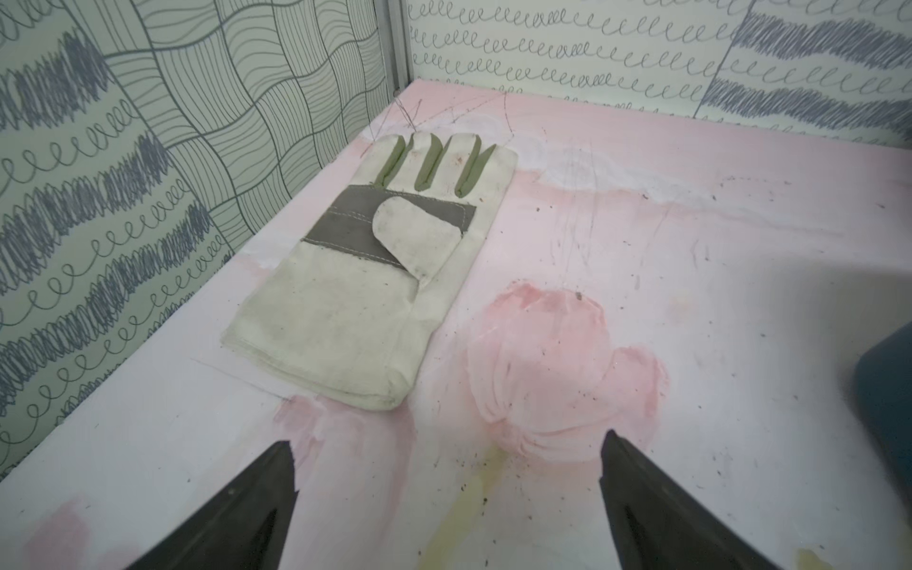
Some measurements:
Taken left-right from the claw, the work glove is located 5.1 cm left.
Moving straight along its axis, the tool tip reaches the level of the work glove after 13.7 cm.
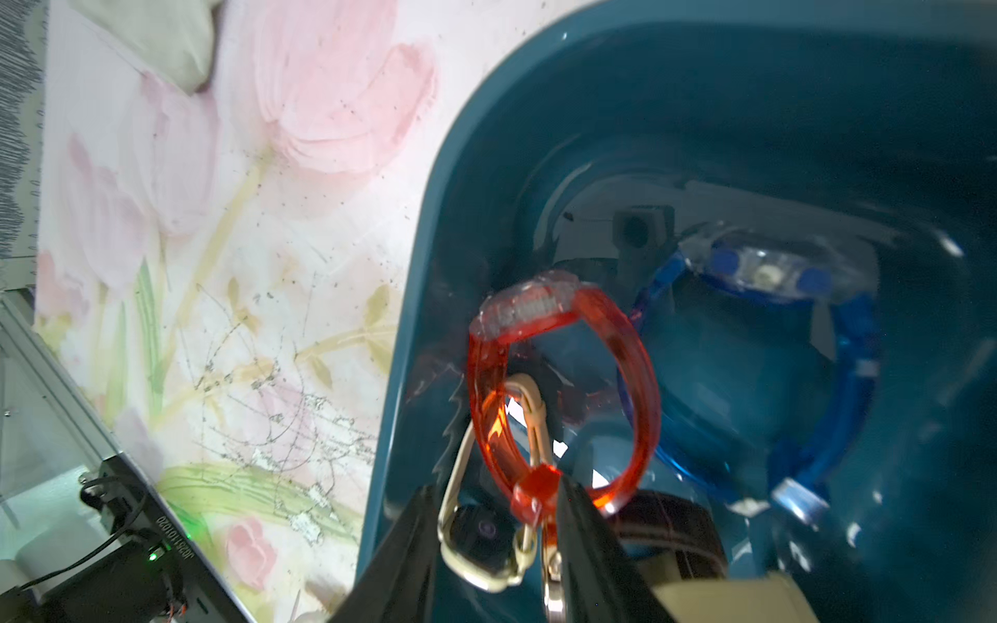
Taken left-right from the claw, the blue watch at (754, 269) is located 6.5 cm right.
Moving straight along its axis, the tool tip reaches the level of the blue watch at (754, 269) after 2.0 cm.
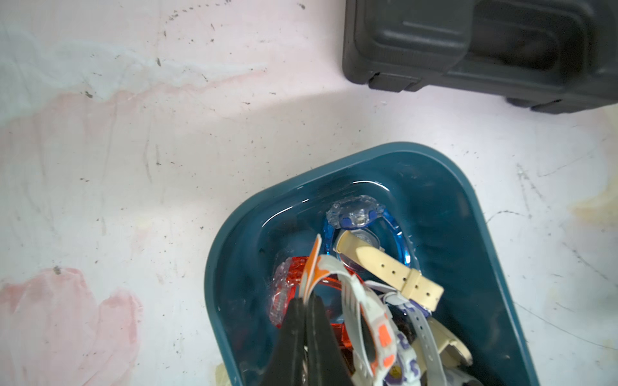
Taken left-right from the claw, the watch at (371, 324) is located 3.0 cm right.
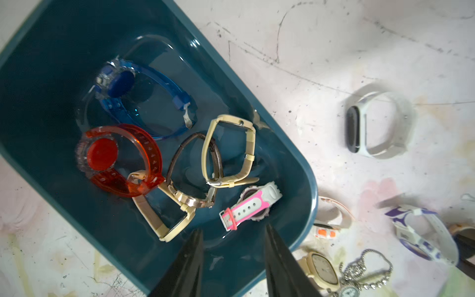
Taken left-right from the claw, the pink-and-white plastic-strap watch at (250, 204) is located 1.5 cm right.
